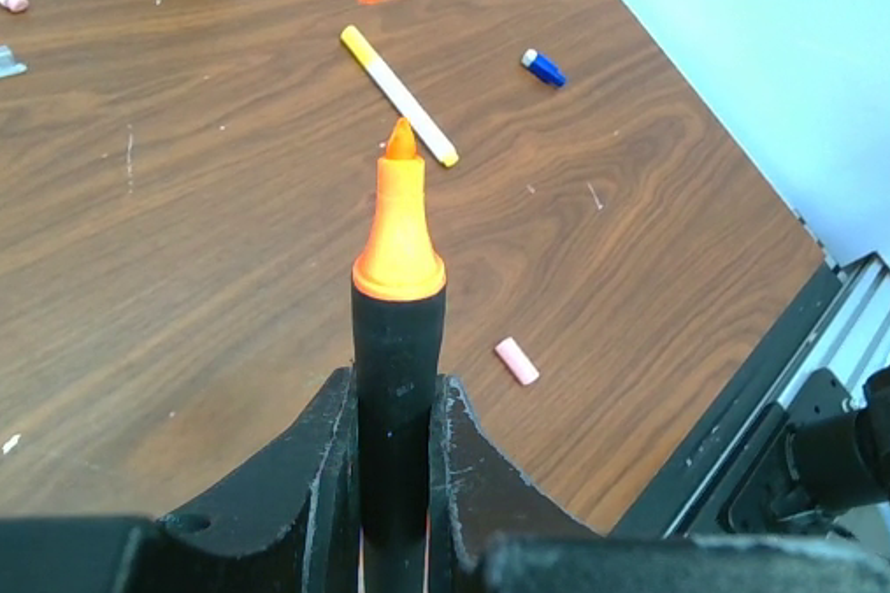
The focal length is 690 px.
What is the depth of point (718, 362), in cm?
52.5
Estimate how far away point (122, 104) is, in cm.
38.8
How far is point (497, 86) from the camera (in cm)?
54.3
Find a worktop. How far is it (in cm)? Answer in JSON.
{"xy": [125, 290], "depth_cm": 34.5}
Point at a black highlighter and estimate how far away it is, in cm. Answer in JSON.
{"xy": [395, 334], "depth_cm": 11.1}
